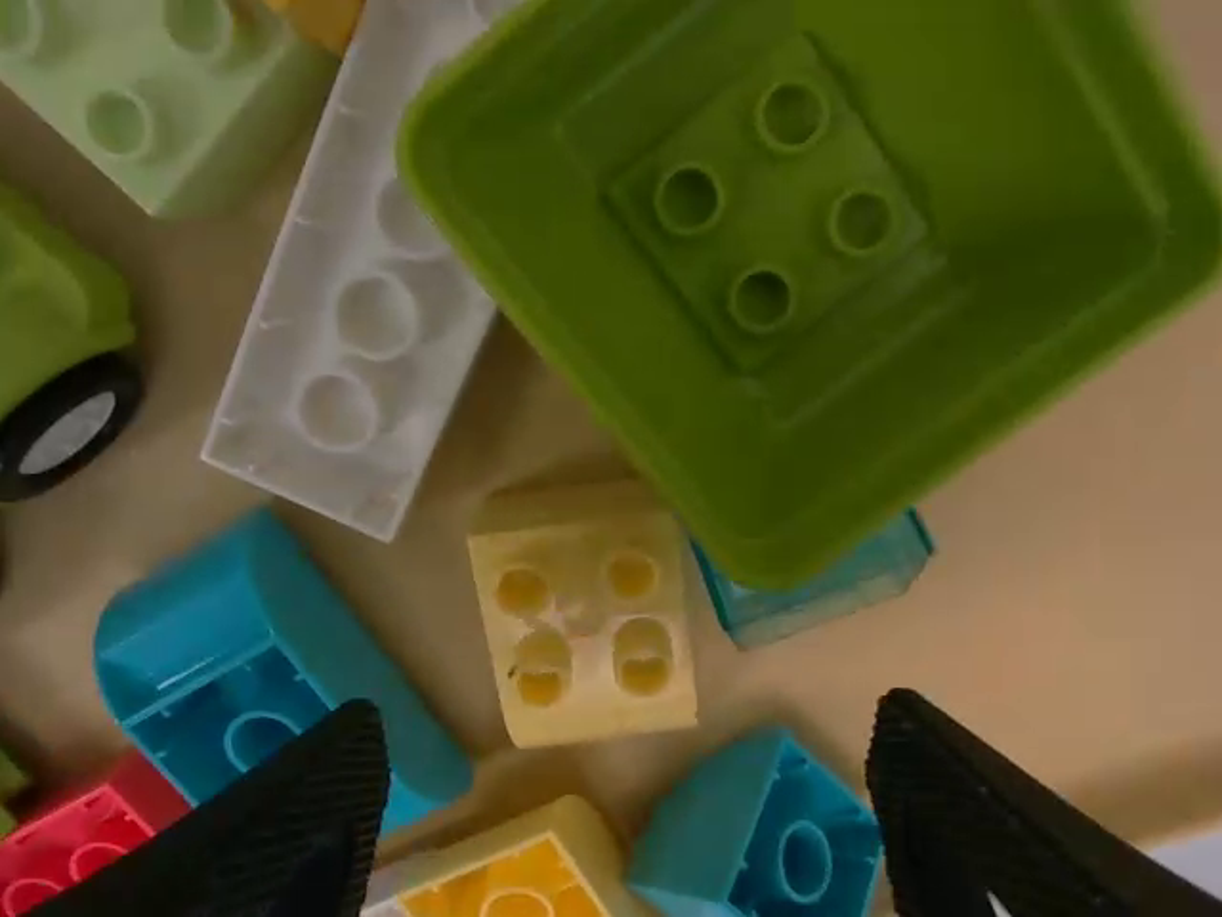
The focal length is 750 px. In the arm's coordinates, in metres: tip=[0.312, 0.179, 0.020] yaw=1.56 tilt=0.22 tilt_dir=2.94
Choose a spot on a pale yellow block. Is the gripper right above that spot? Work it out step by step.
Pale yellow block: pixel (587, 640)
Spot straight below the gripper: (624, 643)
Offset right in the image ≈ -0.006 m
Offset up in the image ≈ 0.000 m
Image right, in the arm's axes = (cos(yaw), sin(yaw)) = (cos(1.56), sin(1.56)) = (0.011, 1.000)
Image up, in the arm's axes = (-sin(yaw), cos(yaw)) = (-1.000, 0.011)
Move = offset right × image right + offset up × image up = -0.006 × (0.011, 1.000) + 0.000 × (-1.000, 0.011) = (0.000, -0.006) m
Target = tip + move = (0.312, 0.179) + (0.000, -0.006) = (0.312, 0.173) m
Distance to move = √(0.000² + (-0.006)²) = 0.006 m
Lined up (within 0.02 m)? 0.006 < 0.02, so yes
